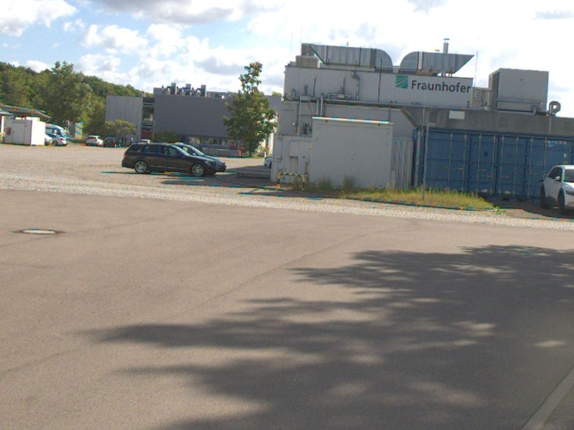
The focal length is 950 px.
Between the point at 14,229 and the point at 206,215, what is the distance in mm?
5676

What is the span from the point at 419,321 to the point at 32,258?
187 inches

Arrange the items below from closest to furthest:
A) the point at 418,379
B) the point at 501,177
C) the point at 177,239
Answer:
the point at 418,379, the point at 177,239, the point at 501,177

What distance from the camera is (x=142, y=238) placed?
1368 centimetres

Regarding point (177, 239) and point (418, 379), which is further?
point (177, 239)

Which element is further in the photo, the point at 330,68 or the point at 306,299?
the point at 330,68

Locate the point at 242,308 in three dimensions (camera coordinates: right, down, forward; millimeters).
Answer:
(-410, 808, 8738)

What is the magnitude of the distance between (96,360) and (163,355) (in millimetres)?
503

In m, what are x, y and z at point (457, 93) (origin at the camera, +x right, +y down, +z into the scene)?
(7.75, -5.29, 42.76)

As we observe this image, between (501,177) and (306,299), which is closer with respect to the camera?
(306,299)

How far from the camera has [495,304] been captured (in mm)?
9778

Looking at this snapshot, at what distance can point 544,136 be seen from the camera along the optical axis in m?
36.4

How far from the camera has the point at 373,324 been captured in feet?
27.5

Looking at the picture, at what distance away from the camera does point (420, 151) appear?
121 ft

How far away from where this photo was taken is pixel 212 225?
1631 centimetres

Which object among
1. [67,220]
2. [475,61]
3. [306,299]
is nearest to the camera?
[306,299]

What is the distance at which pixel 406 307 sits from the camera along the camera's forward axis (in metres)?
9.41

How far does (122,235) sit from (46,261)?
3316mm

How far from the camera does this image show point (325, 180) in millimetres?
35097

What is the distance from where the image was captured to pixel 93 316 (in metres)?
7.90

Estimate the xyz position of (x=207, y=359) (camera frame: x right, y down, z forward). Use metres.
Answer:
(-0.55, 0.96, 6.74)

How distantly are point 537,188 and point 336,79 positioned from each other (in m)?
11.0

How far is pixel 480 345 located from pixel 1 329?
3.82m
